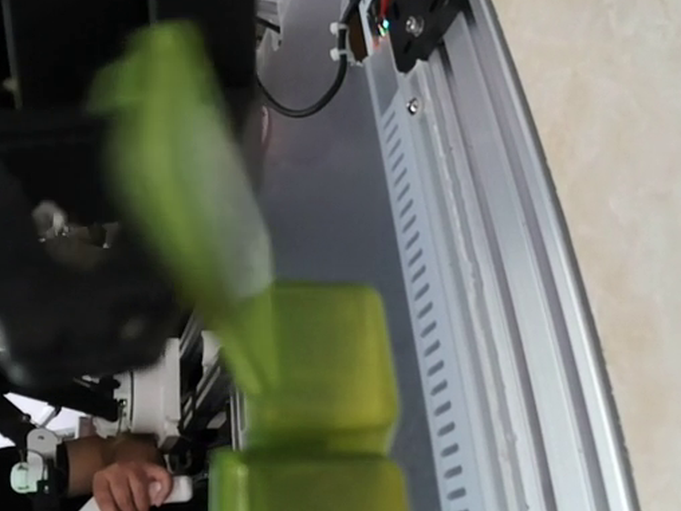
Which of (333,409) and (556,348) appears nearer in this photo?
(333,409)

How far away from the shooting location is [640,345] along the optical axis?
0.749ft

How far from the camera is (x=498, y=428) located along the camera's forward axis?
30.1 cm

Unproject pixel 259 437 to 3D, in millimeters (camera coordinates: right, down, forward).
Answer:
(-10, 23, 85)

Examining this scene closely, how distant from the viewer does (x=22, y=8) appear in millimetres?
113

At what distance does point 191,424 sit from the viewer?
0.914 m

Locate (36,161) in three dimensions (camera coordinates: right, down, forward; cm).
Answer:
(-5.1, -1.6, 10.8)

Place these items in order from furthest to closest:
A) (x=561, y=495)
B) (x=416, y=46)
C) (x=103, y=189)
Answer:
(x=416, y=46)
(x=561, y=495)
(x=103, y=189)

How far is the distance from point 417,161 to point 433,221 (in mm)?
42

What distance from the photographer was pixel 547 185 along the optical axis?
28.3cm

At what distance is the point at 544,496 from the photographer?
0.266 meters

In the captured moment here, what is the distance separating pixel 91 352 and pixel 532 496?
0.252m

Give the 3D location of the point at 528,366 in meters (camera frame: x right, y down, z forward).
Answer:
(0.080, 0.047, 0.285)

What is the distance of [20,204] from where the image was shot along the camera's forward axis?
0.276 ft

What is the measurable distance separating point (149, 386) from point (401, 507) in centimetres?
97.0

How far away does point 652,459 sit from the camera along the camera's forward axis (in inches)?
8.58

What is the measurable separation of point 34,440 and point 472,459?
30.34 inches

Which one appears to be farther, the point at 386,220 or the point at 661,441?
the point at 386,220

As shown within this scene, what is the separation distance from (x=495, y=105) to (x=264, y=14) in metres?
0.446

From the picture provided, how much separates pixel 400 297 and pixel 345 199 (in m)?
0.116

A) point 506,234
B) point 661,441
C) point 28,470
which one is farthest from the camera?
point 28,470

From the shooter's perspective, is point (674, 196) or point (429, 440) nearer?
point (674, 196)

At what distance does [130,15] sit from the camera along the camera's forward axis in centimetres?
12.2
